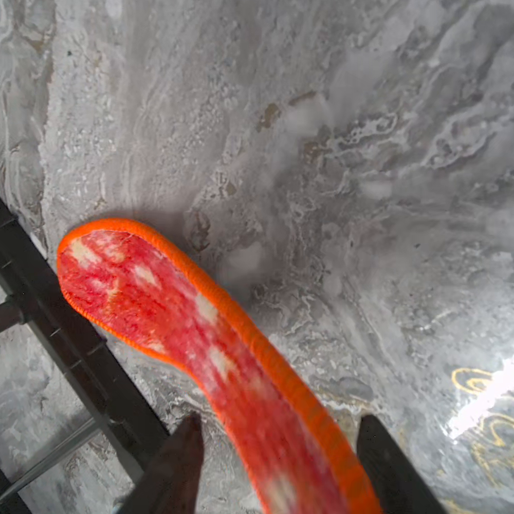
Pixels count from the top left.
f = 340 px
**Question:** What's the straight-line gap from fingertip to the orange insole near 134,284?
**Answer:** Approximately 12.4 cm.

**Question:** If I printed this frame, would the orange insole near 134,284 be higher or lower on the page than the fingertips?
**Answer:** Higher.

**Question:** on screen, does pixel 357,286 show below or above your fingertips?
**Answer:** Above.

